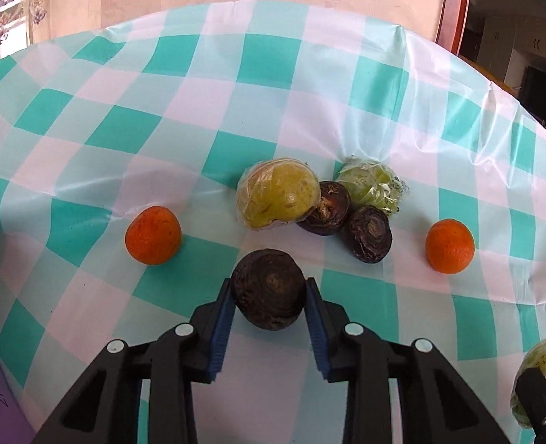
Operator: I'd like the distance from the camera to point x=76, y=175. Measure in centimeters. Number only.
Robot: 13.7
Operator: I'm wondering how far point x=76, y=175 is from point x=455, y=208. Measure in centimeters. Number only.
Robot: 35.1
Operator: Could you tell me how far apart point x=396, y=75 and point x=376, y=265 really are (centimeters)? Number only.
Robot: 18.4
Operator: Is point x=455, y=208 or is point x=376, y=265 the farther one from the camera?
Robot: point x=455, y=208
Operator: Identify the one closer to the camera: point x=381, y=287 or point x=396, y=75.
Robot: point x=381, y=287
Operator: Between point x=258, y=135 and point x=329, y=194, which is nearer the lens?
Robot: point x=329, y=194
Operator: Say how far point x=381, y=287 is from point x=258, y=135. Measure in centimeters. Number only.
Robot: 16.9
